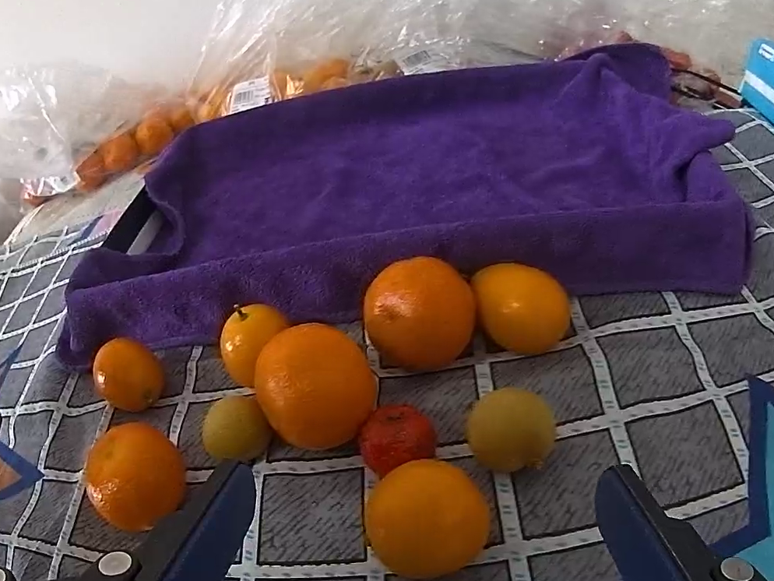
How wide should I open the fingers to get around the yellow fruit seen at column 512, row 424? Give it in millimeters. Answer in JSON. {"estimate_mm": 27}
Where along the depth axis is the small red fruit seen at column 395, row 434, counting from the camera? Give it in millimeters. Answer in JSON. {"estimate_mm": 143}
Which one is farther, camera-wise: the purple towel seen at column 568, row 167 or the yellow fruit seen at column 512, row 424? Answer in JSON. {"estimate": "purple towel"}
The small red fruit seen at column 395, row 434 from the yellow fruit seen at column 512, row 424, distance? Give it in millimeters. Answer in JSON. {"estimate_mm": 35}
